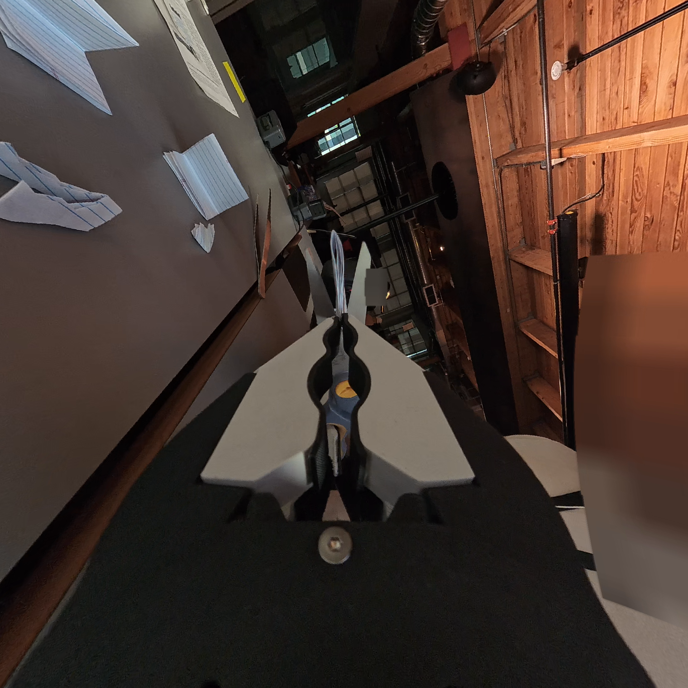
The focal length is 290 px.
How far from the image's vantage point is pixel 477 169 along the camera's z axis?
3775 mm

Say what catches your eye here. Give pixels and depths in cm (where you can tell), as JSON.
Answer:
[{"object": "printed sheet", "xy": [197, 48]}, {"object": "grey desk", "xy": [123, 297], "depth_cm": 17.1}]

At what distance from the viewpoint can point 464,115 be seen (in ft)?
11.516

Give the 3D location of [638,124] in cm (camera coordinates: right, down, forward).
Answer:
(223.4, -166.7, 218.8)

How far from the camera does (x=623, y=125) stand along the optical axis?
2.303m

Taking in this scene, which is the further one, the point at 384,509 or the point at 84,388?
the point at 384,509

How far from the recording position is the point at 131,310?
17.4cm

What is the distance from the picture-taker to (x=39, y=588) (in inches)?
3.82

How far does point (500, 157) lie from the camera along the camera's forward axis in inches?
142.39

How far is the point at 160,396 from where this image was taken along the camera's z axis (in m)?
0.179

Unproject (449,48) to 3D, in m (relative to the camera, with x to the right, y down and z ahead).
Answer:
(1.179, -3.303, 3.224)

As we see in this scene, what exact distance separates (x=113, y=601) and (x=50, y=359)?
0.122m

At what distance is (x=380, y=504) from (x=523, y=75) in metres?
4.606

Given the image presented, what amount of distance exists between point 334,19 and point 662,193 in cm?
480.0

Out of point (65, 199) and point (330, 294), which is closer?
point (65, 199)

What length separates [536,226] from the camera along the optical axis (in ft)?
12.533
